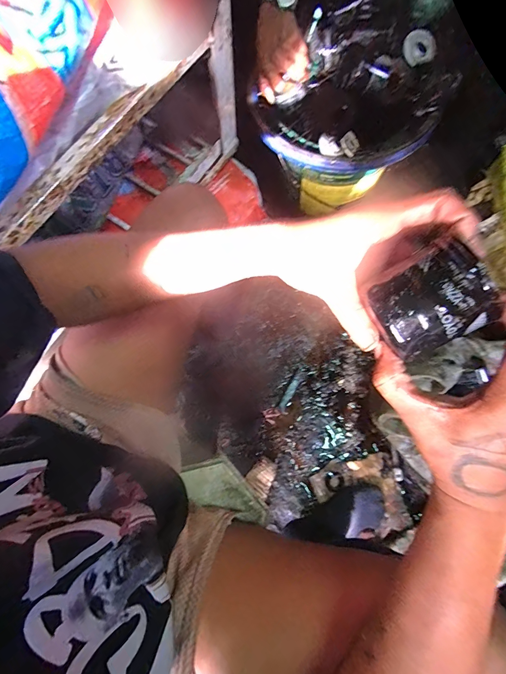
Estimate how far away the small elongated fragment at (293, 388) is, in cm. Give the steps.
Edges: (303, 369), (278, 410)
True size ~ 12.4 cm
Apparent size = sqrt((303 - 278)**2 + (410 - 369)**2) = 48 px
Focal length ~ 330 px
Depth = focal length * true size / apparent size = 330 * 12.4 / 48 = 85.2 cm
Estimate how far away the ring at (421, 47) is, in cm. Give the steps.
Edges: (419, 28), (419, 65)
True size ~ 7.1 cm
Apparent size = 65 - 28 = 37 px
Depth = focal length * true size / apparent size = 330 * 7.1 / 37 = 63.3 cm
